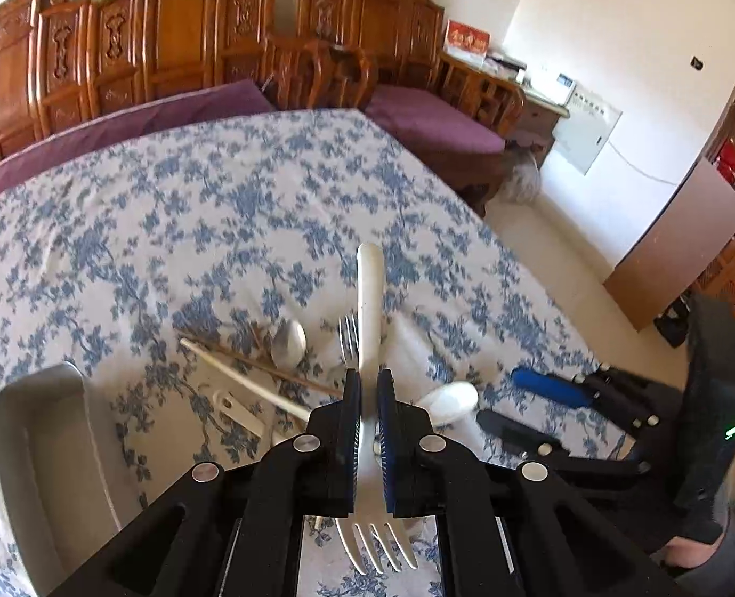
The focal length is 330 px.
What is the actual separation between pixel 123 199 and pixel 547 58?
6.460 ft

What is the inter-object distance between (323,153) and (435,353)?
38.7 cm

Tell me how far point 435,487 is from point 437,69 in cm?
168.4

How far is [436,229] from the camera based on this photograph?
1.478 feet

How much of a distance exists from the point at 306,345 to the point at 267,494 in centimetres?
24.0

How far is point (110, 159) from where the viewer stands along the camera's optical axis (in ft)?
1.346

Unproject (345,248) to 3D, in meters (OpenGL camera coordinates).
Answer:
(-0.027, 0.060, -0.388)

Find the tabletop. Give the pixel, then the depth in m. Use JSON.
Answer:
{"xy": [210, 202], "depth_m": 0.389}

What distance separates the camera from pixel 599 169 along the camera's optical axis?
126.4 centimetres

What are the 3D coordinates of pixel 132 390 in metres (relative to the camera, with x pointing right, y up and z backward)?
(-0.208, -0.081, -0.228)

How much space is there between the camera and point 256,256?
0.350 m

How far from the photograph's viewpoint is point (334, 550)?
0.633ft

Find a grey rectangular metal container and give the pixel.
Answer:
[45,447]

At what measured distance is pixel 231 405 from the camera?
0.247 m

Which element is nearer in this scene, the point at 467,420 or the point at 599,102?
the point at 467,420

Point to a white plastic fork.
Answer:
(370,308)

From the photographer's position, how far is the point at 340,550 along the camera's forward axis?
0.637 ft

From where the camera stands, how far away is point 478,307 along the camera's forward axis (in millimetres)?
377

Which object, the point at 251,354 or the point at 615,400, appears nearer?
the point at 615,400

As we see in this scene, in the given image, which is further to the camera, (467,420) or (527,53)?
(527,53)
